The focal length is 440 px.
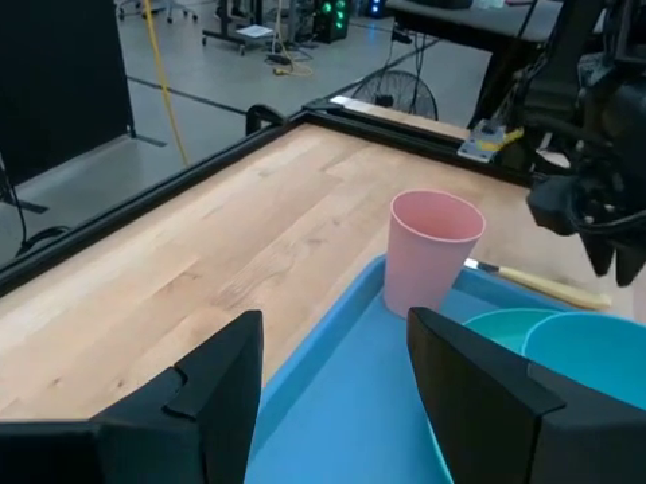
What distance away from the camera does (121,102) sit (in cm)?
253.6

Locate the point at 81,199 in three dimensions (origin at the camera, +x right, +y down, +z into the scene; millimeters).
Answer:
(-1198, -210, 2070)

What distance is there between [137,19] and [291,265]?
5763mm

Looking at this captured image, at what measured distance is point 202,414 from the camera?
0.193ft

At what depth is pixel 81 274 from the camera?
43.2 centimetres

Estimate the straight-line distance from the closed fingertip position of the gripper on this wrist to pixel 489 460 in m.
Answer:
0.047

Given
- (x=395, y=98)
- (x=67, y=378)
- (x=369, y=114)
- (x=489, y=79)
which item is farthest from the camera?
(x=395, y=98)

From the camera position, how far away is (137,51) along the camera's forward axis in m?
4.120

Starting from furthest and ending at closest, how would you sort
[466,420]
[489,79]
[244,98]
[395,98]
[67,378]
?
1. [244,98]
2. [395,98]
3. [489,79]
4. [67,378]
5. [466,420]

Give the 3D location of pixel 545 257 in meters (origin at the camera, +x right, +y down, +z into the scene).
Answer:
(0.271, 0.019, 0.551)

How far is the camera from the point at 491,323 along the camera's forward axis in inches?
16.45

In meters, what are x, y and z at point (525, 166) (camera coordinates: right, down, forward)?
(0.314, -0.118, 0.702)

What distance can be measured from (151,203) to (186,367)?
0.510 meters

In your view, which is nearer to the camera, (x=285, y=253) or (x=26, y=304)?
(x=26, y=304)

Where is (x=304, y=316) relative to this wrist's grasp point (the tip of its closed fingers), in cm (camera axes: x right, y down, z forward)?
(-2.1, 5.3, 31.6)

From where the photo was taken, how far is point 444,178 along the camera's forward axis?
694 mm

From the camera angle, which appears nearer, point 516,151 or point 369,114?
point 516,151

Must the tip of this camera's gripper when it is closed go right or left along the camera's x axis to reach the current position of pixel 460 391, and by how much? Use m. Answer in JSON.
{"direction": "right", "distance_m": 0.023}

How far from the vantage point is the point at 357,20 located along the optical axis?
5.904 m

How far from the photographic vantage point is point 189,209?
0.551 meters

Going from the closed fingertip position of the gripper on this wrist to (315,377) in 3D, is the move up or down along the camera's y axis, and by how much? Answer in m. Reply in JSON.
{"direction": "down", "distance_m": 0.095}

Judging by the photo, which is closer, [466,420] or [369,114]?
[466,420]

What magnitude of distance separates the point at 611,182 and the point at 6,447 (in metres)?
0.467

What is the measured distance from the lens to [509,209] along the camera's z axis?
64.0 cm

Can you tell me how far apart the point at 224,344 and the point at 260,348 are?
16mm

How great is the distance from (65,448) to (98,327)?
400 mm

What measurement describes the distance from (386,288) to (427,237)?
8.3cm
